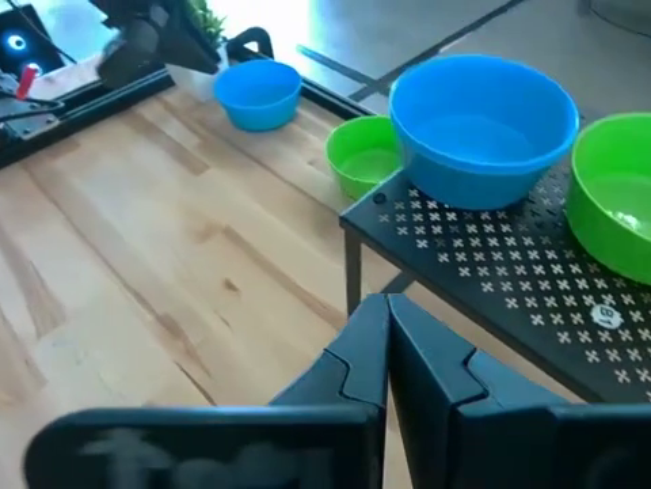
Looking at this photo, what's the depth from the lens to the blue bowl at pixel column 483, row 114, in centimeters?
Approximately 34 centimeters
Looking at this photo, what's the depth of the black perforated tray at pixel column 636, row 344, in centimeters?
Approximately 23 centimeters
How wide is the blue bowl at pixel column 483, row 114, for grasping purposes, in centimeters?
Approximately 11 centimeters
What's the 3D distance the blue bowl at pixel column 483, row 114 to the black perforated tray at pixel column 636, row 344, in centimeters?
Approximately 19 centimeters
